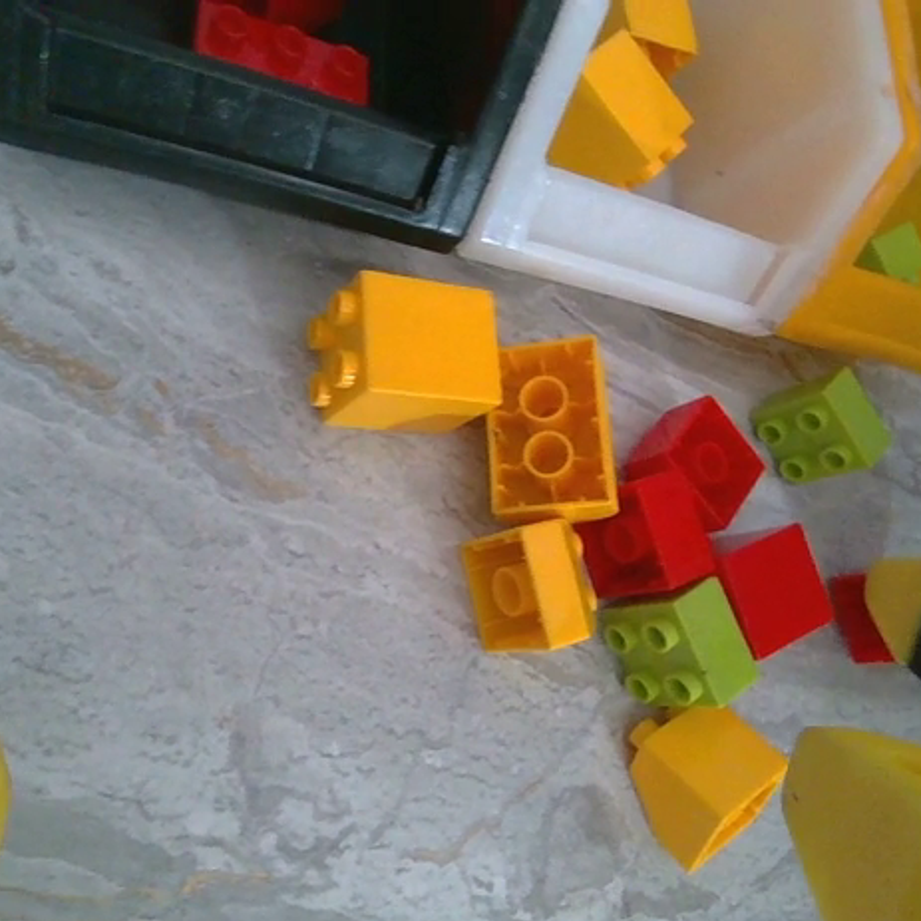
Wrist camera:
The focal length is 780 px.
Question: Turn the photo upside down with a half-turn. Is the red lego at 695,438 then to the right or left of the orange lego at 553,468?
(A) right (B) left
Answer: B

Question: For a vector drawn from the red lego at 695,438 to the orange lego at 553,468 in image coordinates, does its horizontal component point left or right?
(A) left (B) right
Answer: A

